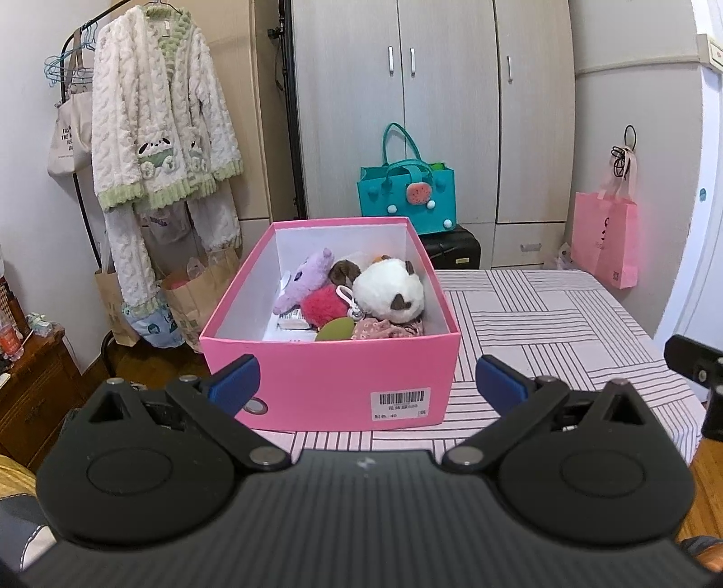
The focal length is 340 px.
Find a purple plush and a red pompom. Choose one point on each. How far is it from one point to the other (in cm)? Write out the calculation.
Purple plush: pixel (307, 281), depth ≈ 41.7 cm
Red pompom: pixel (323, 305), depth ≈ 40.4 cm
Difference across the image ≈ 3.7 cm
Depth difference = 41.7 − 40.4 = 1.3 cm
Straight-line distance = √(difference across the image² + depth difference²) = √(3.7² + 1.3²) = 3.9 cm
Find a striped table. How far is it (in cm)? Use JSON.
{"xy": [565, 326], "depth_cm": 41.2}
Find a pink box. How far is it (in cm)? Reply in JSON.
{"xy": [330, 376], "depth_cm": 25.1}
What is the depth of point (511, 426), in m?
0.07
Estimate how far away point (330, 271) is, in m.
0.43
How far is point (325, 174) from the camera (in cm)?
111.6
